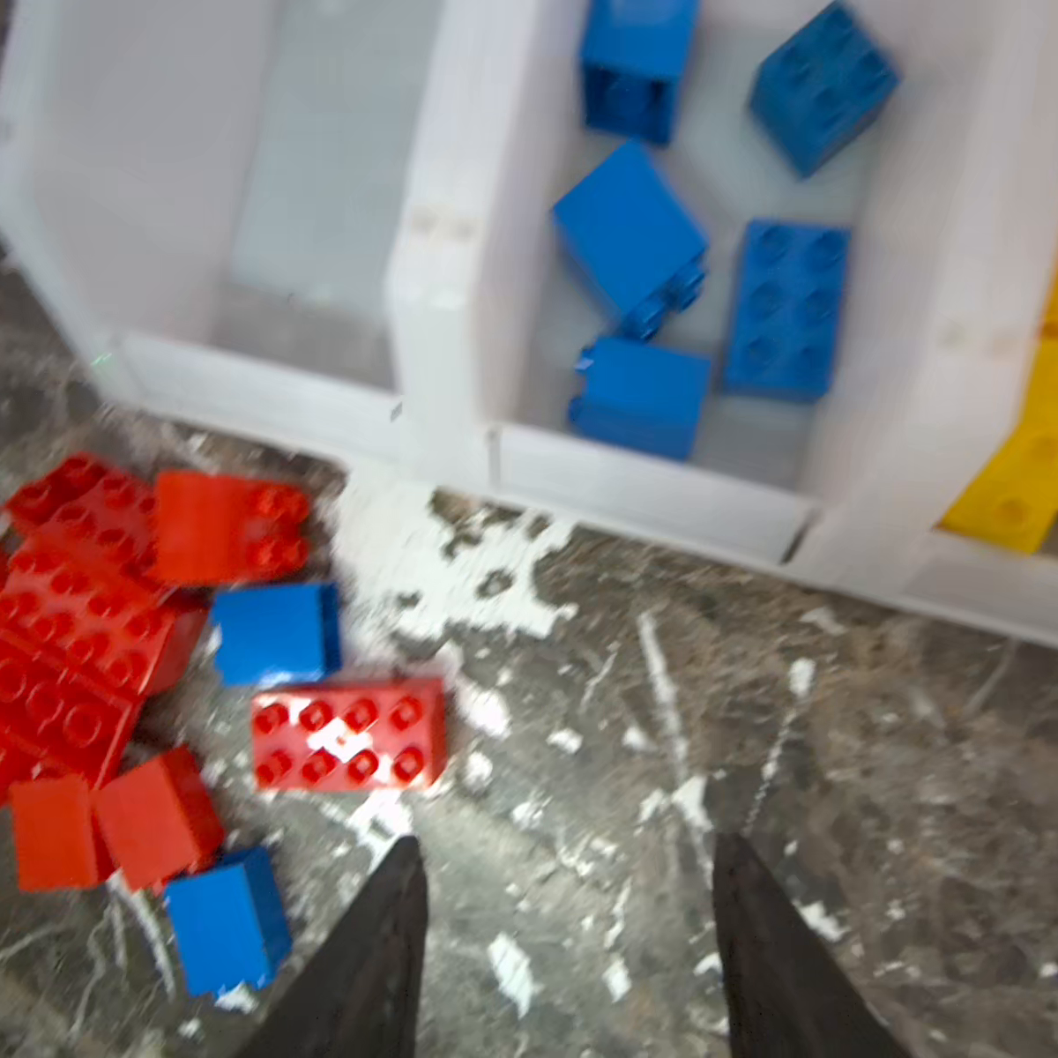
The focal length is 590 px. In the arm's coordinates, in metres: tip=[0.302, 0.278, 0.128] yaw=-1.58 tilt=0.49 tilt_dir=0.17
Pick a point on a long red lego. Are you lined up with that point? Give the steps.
Long red lego: at (354, 736)
Spot straight below the gripper: (596, 688)
Offset right in the image ≈ -0.082 m
Offset up in the image ≈ -0.014 m
Image right, in the arm's axes = (cos(yaw), sin(yaw)) = (cos(-1.58), sin(-1.58)) = (-0.009, -1.000)
Image up, in the arm's axes = (-sin(yaw), cos(yaw)) = (1.000, -0.009)
Move = offset right × image right + offset up × image up = -0.082 × (-0.009, -1.000) + (-0.014) × (1.000, -0.009) = (-0.013, 0.082) m
Target = tip + move = (0.302, 0.278) + (-0.013, 0.082) = (0.289, 0.360) m
Length of the move = √((-0.013)² + 0.082²) = 0.083 m
Lined up (within 0.02 m)? 0.083 ≥ 0.02, so no
